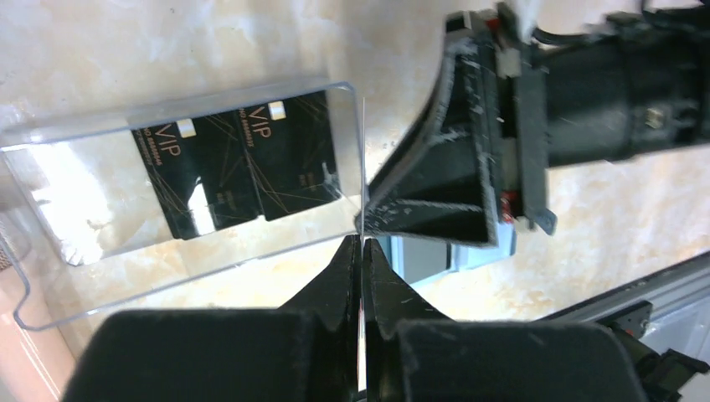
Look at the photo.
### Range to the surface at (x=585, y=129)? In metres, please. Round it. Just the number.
0.15

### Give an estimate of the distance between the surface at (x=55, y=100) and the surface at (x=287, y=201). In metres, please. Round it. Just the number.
0.15

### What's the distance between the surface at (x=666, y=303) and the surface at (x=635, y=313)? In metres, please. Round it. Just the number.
0.08

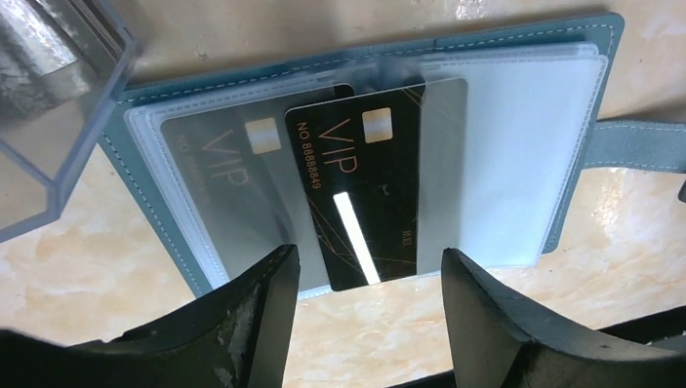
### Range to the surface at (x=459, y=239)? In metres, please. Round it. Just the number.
0.17

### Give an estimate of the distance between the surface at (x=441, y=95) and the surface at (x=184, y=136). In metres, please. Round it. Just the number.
0.08

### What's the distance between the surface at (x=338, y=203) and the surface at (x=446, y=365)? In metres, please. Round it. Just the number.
0.17

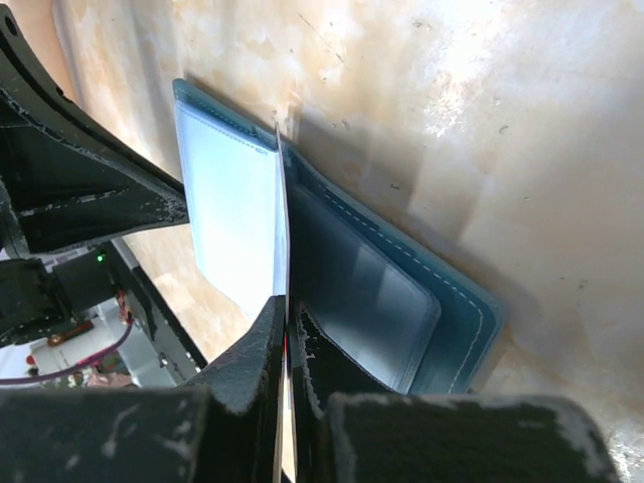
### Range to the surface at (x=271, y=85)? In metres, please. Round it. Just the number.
0.14

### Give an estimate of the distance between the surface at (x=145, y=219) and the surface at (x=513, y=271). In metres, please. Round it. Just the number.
0.18

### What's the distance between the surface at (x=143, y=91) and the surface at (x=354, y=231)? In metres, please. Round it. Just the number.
0.17

